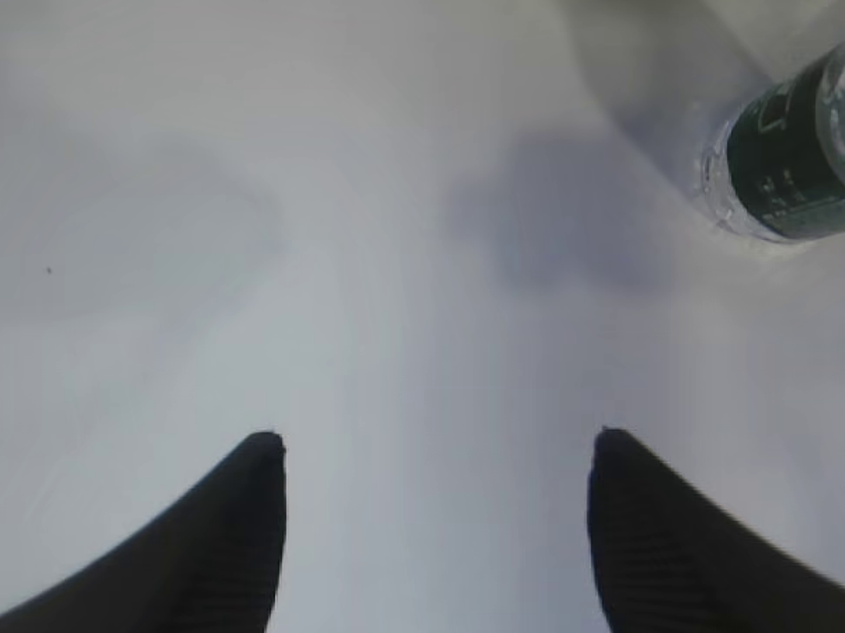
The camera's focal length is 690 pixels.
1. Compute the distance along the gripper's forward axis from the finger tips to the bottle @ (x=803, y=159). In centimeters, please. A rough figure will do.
That'd be 11 centimeters.
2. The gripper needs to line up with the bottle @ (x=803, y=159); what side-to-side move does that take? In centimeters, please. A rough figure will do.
Looks like 11 centimeters right.
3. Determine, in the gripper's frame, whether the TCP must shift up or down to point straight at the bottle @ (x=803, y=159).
You'd move up.
